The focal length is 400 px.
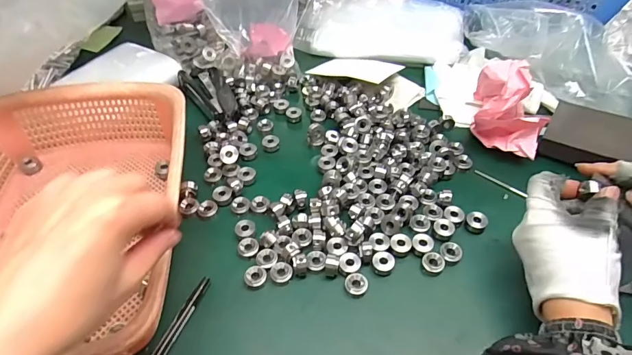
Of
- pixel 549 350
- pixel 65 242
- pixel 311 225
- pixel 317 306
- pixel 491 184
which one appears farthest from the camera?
pixel 491 184

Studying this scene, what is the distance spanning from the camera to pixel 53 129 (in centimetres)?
44.9

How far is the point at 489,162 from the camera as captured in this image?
0.459 metres

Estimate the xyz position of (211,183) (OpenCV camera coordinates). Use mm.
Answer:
(-113, 6, 438)

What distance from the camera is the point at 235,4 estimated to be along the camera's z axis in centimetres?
54.5

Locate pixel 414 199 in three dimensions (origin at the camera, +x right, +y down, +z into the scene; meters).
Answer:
(0.099, 0.022, 0.408)

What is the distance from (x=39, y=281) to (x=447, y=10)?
0.626 m

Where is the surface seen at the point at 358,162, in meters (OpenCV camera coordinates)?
(0.047, -0.016, 0.441)

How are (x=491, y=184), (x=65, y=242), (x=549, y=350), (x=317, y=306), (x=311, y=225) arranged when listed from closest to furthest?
1. (x=65, y=242)
2. (x=549, y=350)
3. (x=317, y=306)
4. (x=311, y=225)
5. (x=491, y=184)

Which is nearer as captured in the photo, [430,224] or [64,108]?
[430,224]

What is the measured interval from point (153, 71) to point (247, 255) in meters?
0.321

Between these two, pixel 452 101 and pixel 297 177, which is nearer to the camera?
pixel 297 177

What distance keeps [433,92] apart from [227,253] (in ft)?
1.100

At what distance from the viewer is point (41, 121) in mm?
439

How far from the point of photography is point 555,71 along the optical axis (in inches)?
19.11

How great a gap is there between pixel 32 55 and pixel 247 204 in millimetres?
253

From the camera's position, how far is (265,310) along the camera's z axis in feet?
1.135

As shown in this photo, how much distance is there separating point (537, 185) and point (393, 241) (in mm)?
129

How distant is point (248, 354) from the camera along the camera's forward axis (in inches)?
12.59

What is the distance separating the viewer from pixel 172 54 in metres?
0.550

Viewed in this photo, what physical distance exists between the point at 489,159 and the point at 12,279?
43.9 cm

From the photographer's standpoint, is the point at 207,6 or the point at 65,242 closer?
the point at 65,242

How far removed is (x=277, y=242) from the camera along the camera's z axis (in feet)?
1.234
